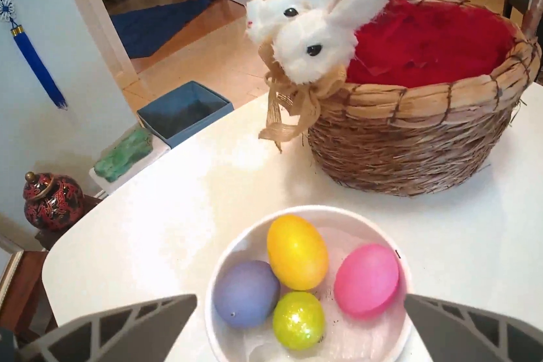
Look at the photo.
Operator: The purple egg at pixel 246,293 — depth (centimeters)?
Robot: 20.1 centimeters
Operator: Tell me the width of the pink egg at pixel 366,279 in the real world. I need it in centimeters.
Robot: 4.3 centimeters
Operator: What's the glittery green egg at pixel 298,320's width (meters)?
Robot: 0.033 meters
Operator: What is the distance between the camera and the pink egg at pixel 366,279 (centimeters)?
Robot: 20.1 centimeters
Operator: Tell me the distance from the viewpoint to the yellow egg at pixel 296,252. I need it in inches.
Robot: 8.1 inches
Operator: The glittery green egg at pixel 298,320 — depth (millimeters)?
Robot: 193 millimeters
